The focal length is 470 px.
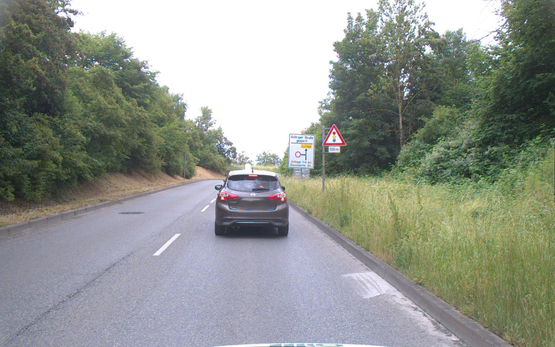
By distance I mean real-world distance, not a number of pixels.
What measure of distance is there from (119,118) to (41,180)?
266 inches

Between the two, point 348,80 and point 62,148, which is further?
point 348,80

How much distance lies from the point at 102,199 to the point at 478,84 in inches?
677

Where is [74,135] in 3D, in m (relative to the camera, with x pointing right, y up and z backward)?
(-7.53, 1.23, -16.92)

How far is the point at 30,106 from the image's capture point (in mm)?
16658

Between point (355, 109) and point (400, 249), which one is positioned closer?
point (400, 249)

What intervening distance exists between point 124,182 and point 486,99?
2093 cm

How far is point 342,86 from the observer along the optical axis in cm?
3753

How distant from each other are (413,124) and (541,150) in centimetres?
2039

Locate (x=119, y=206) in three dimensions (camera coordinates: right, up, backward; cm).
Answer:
(-619, -131, -1777)

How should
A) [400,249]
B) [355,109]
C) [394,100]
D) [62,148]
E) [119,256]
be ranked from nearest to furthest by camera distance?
1. [400,249]
2. [119,256]
3. [62,148]
4. [394,100]
5. [355,109]

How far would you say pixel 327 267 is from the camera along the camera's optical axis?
7.64 metres

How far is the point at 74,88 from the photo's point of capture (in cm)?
2035

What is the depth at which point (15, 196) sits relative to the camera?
13.6m

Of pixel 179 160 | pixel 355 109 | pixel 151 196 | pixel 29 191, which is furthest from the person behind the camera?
pixel 179 160

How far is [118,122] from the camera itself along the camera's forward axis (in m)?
21.0

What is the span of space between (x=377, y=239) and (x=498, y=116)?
13588 mm

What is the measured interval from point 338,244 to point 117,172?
23659mm

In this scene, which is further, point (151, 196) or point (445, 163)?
point (151, 196)

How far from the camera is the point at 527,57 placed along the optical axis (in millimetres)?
17006

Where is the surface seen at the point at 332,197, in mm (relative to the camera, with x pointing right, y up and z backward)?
(1520, -777, -14095)

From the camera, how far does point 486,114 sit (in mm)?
20191

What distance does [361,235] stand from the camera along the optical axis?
30.8 feet
